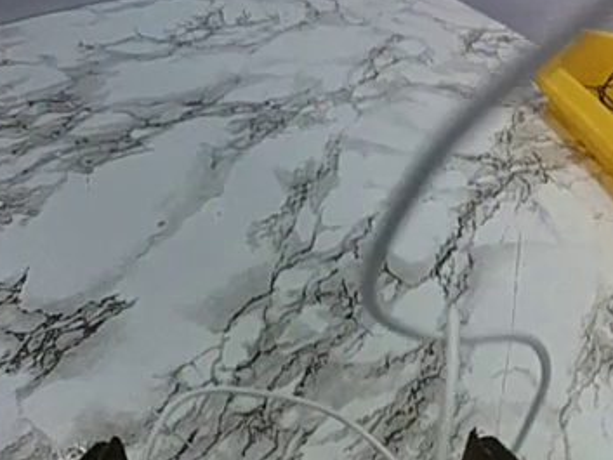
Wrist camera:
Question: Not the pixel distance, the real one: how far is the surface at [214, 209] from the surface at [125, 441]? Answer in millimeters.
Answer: roughly 148 millimeters

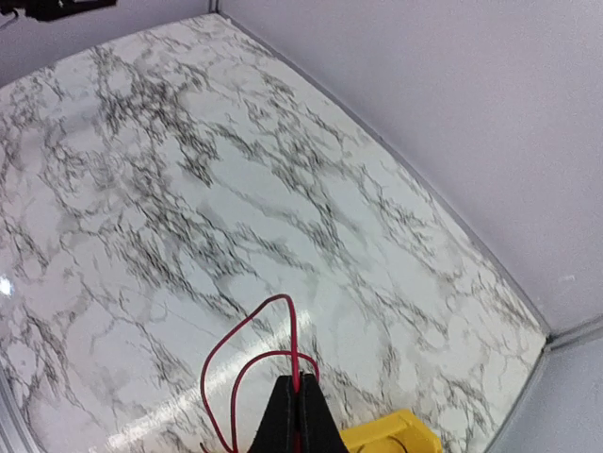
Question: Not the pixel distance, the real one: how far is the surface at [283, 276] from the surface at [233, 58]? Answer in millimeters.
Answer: roughly 509 millimeters

